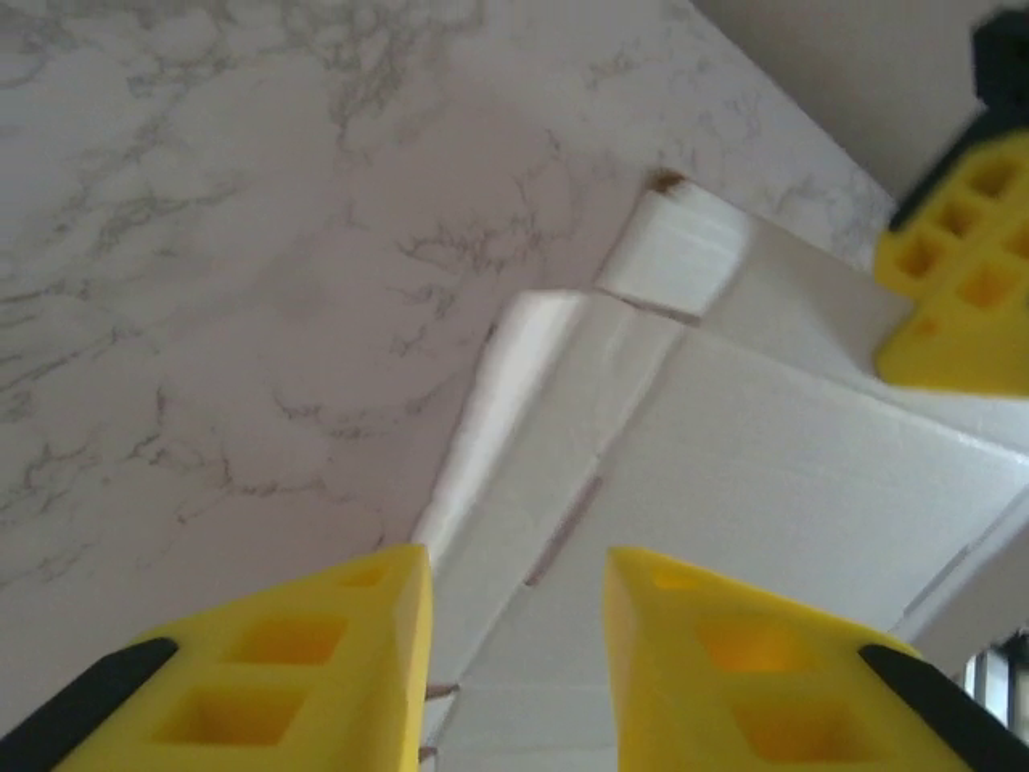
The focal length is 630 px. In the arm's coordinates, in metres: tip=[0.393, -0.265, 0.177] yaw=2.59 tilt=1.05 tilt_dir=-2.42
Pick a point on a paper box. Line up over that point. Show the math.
Paper box: pixel (774, 467)
Going straight down, the gripper lands at: (317, 642)
Error right in the image ≈ 0.096 m
Error up in the image ≈ 0.043 m
Image right, in the arm's axes = (cos(yaw), sin(yaw)) = (cos(2.59), sin(2.59)) = (-0.852, 0.524)
Image up, in the arm's axes = (-sin(yaw), cos(yaw)) = (-0.524, -0.852)
Move = error right * image right + error up * image up = 0.096 * (-0.852, 0.524) + 0.043 * (-0.524, -0.852) = (-0.104, 0.014) m
Target = tip + move = (0.393, -0.265) + (-0.104, 0.014) = (0.289, -0.251) m
Length of the move = sqrt((-0.104)^2 + 0.014^2) = 0.105 m
Lined up to begin with (within 0.02 m)? 0.105 >= 0.02, so no
